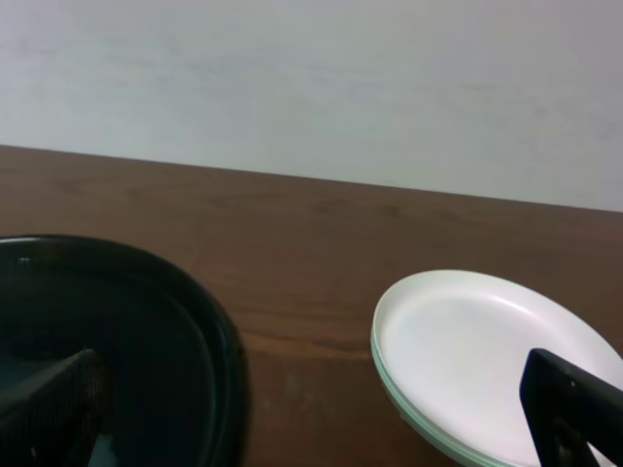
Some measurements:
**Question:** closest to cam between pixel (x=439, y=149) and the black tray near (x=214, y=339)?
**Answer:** the black tray near (x=214, y=339)

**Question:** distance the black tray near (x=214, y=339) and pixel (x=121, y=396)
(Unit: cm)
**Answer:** 7.1 centimetres

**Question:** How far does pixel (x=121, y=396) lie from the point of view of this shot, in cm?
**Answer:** 27.2 centimetres

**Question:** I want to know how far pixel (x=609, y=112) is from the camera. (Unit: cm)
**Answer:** 55.0 centimetres

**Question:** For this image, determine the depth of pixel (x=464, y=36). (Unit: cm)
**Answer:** 51.6 centimetres

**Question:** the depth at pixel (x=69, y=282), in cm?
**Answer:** 36.2 centimetres

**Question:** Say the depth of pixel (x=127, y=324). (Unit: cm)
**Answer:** 32.6 centimetres

